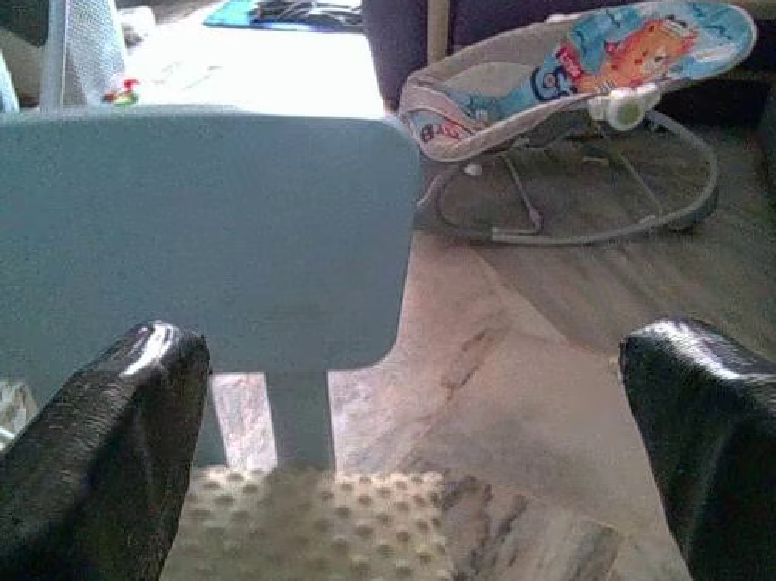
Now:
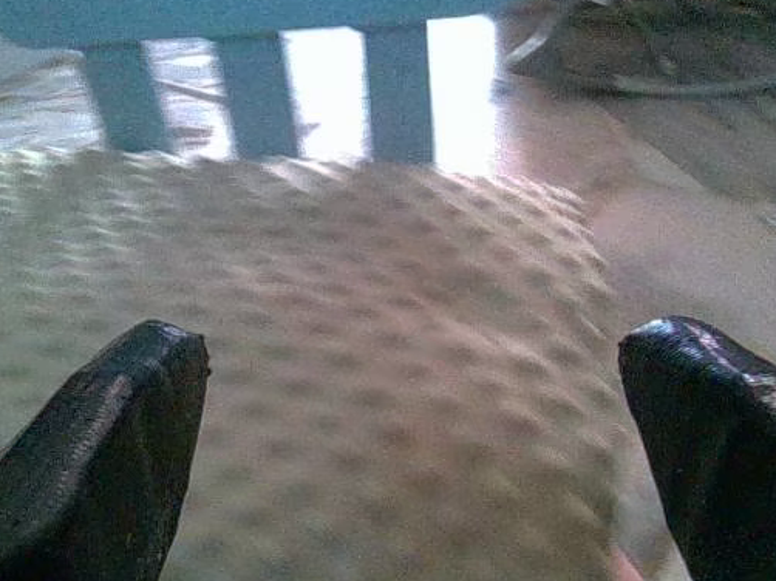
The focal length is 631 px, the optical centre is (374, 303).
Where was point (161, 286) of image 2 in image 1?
out of view
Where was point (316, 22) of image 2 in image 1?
[232, 370]
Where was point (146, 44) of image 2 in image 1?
hidden
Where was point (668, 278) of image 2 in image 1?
[538, 429]
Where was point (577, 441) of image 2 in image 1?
out of view
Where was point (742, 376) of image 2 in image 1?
on the gripper
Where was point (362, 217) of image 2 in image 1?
[274, 552]
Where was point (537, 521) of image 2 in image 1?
out of view
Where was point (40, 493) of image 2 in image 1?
on the gripper
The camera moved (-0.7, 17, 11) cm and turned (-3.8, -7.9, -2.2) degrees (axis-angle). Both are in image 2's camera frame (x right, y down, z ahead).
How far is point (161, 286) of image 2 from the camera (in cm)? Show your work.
In image 1: out of view, so can't triangulate
Depth: about 27.8 cm
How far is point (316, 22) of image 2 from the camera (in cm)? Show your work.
In image 1: (232, 370)
Lens distortion: small
Corrected for the turn = (232, 370) rotated by (3.8, 7.9, 2.2) degrees = (320, 323)
Disparity in y = 323 - 22 = 301 px
Pixels from centre = 323 - 303 = 20 px
Depth = (focal length * move down - pixels from centre * move ahead) / disparity = (631 * 17 - 20 * 11) / 301 = (10727 - 220) / 301 = 10507 / 301 = 34.9 cm
